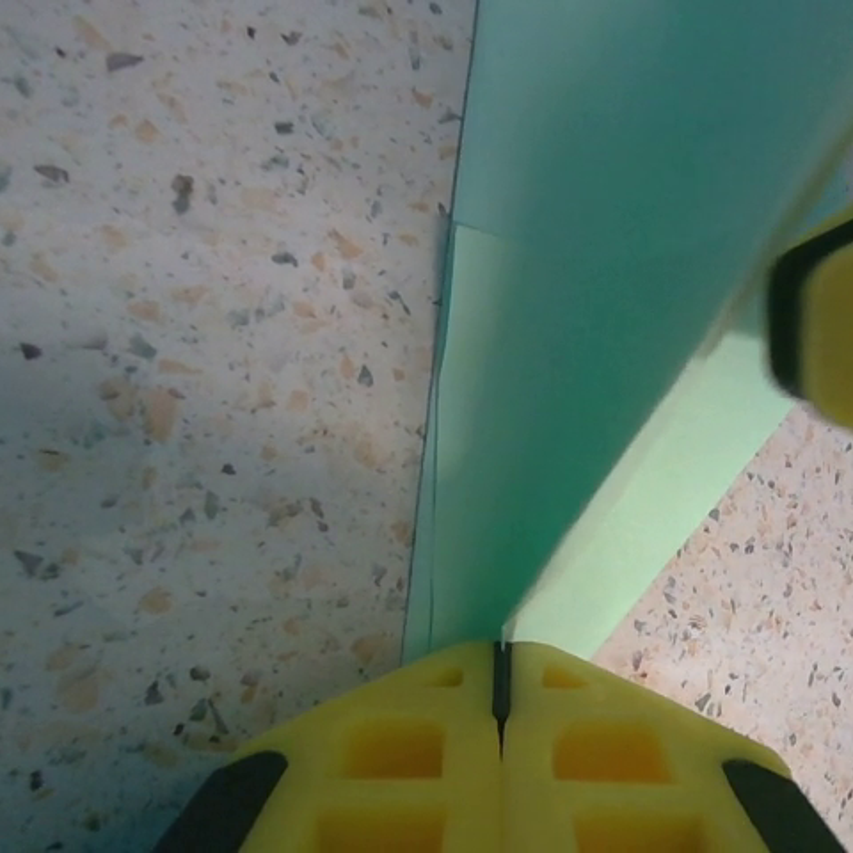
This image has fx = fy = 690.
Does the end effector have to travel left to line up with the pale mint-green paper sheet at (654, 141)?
no
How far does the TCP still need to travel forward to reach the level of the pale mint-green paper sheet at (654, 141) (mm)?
54 mm
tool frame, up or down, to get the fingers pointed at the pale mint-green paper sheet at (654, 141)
up
